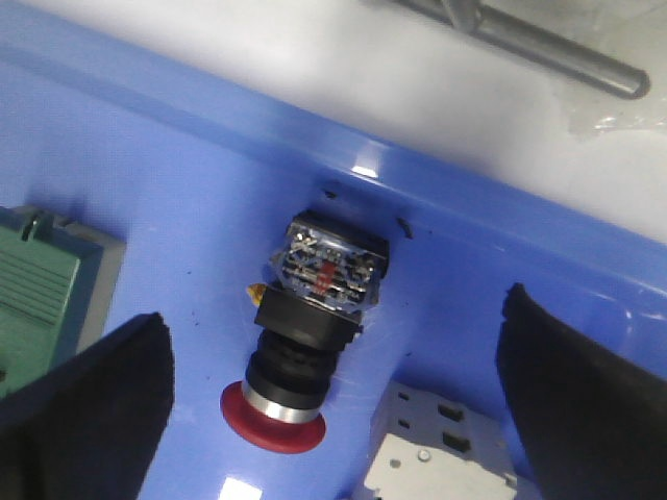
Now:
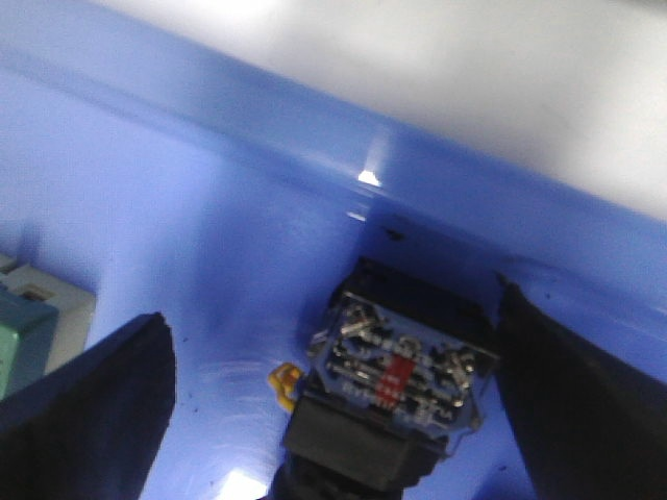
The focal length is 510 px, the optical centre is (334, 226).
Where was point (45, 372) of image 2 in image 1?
[92, 293]
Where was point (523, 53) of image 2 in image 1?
[409, 74]
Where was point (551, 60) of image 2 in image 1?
[426, 79]
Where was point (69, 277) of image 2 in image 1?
[107, 230]
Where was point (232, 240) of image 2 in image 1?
[222, 201]
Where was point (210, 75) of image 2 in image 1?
[207, 88]
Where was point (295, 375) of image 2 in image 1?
[265, 289]
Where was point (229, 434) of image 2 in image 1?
[220, 341]
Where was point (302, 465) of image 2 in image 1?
[268, 337]
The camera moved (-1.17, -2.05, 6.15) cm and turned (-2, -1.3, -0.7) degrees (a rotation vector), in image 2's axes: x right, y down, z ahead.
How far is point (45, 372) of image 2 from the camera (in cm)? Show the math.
In image 1: (92, 293)
Lens distortion: small
Corrected for the turn = (92, 293) rotated by (2, 1.3, 0.7) degrees = (106, 272)
Shift in y = 272 - 372 = -100 px
Pixels from centre = 272 - 226 = 46 px
Depth = (focal length × move down - pixels from centre × move ahead) / shift = (510 × (-2.05) - 46 × 6.15) / (-100) = (-1045.5 - 282.9) / (-100) = -1328.4 / (-100) = 13.3 cm
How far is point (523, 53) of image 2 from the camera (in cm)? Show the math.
In image 1: (409, 74)
Lens distortion: small
Corrected for the turn = (409, 74) rotated by (2, 1.3, 0.7) degrees = (424, 55)
Shift in x = 424 - 523 = -99 px
Pixels from centre = 424 - 334 = 90 px
Depth = (focal length × move right - pixels from centre × move ahead) / shift = (510 × (-1.17) - 90 × 6.15) / (-99) = (-596.7 - 553.5) / (-99) = -1150.2 / (-99) = 11.6 cm
